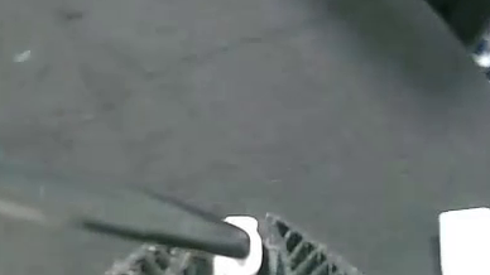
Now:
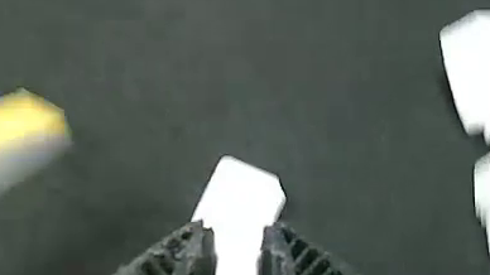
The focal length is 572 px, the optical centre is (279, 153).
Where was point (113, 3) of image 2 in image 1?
[162, 81]
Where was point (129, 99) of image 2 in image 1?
[153, 177]
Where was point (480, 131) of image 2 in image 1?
out of view
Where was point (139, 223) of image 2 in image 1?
out of view
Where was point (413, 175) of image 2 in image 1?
out of view
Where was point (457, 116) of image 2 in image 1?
out of view
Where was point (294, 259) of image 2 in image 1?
on the gripper
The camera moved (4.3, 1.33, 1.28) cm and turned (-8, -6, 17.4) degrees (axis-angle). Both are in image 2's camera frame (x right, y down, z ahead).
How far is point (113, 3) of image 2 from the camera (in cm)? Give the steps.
Match in image 1: (162, 81)
Lens distortion: small
Corrected for the turn = (162, 81) rotated by (8, 6, -17.4) degrees = (192, 31)
Shift in x = 192 − 113 = 79 px
Pixels from centre = 192 − 279 = -87 px
Depth = (focal length × move right − pixels from centre × move ahead) / shift = (572 × 4.3 − (-87) × 1.28) / 79 = (2459.6 − (-111.36)) / 79 = 2570.96 / 79 = 32.5 cm
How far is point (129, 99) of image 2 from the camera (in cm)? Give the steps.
Match in image 1: (153, 177)
Lens distortion: small
Corrected for the turn = (153, 177) rotated by (8, 6, -17.4) degrees = (215, 125)
Shift in x = 215 − 129 = 86 px
Pixels from centre = 215 − 279 = -64 px
Depth = (focal length × move right − pixels from centre × move ahead) / shift = (572 × 4.3 − (-64) × 1.28) / 86 = (2459.6 − (-81.92)) / 86 = 2541.52 / 86 = 29.6 cm
